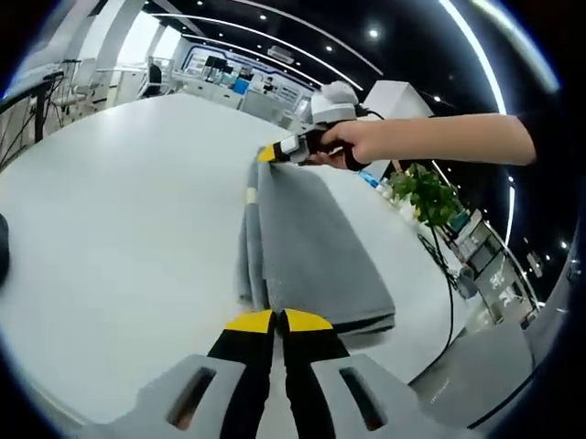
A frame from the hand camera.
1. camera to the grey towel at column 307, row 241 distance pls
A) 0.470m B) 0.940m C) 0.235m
C) 0.235m
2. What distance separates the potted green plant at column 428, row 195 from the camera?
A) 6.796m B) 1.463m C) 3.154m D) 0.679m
D) 0.679m
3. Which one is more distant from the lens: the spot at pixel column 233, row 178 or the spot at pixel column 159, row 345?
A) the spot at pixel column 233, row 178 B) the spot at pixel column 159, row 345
A) the spot at pixel column 233, row 178
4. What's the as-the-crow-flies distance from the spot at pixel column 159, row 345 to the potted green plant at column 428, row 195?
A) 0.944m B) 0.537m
A) 0.944m
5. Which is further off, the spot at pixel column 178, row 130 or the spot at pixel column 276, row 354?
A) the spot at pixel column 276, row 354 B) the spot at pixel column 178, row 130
B) the spot at pixel column 178, row 130
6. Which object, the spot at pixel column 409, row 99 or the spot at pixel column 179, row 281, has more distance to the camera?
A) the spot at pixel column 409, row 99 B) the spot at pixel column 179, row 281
A) the spot at pixel column 409, row 99
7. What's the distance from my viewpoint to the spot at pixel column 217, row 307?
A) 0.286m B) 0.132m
B) 0.132m
